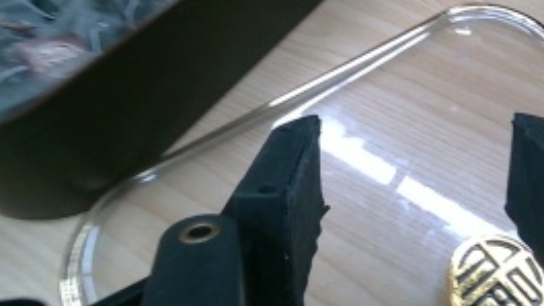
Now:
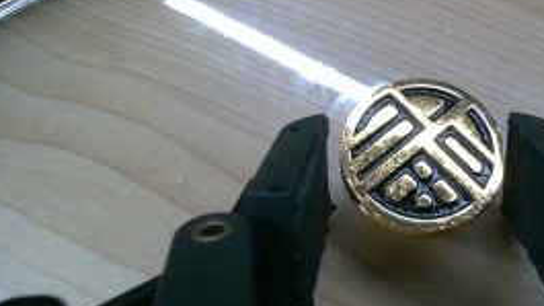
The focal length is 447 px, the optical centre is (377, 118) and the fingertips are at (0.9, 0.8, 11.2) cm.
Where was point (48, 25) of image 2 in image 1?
[223, 160]
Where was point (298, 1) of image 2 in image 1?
[398, 155]
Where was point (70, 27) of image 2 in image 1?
[240, 164]
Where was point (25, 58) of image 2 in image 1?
[209, 184]
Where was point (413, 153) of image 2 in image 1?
[493, 284]
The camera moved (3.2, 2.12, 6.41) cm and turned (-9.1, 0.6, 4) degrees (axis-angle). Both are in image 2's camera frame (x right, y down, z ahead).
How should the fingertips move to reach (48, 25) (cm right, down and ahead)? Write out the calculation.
Match in image 1: (223, 160)
Lens distortion: small
Corrected for the turn = (223, 160) rotated by (9.1, -0.6, -4) degrees = (219, 100)
Disparity in x = 219 - 48 = 171 px
Pixels from centre = 219 - 377 = -158 px
Depth = (focal length × move right - pixels from centre × move ahead) / disparity = (447 × 3.2 - (-158) × 6.41) / 171 = (1430.4 - (-1012.78)) / 171 = 2443.18 / 171 = 14.3 cm
Right of the camera ≈ -10.7 cm
Down from the camera ≈ -3.0 cm
From the fingertips = (right, down, depth) - fingertips = (-10.7, -3.0, 14.3) - (0.9, 0.8, 11.2) = (-11.6, -3.8, 3.1) cm
Between the fingers? no
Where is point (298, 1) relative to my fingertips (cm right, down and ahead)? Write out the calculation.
Match in image 1: (398, 155)
Lens distortion: small
Corrected for the turn = (398, 155) rotated by (9.1, -0.6, -4) degrees = (393, 83)
Disparity in x = 393 - 298 = 95 px
Pixels from centre = 393 - 377 = 16 px
Depth = (focal length × move right - pixels from centre × move ahead) / disparity = (447 × 3.2 - 16 × 6.41) / 95 = (1430.4 - 102.56) / 95 = 1327.84 / 95 = 14.0 cm
Right of the camera = (x - centre x) × depth / focal length = (298 - 377) × 14.0 / 447 = -2.5 cm
Down from the camera = (y - centre y) × depth / focal length = (1 - 118) × 14.0 / 447 = -3.7 cm
From the fingertips = (right, down, depth) - fingertips = (-2.5, -3.7, 14.0) - (0.9, 0.8, 11.2) = (-3.4, -4.5, 2.8) cm
Between the fingers? no
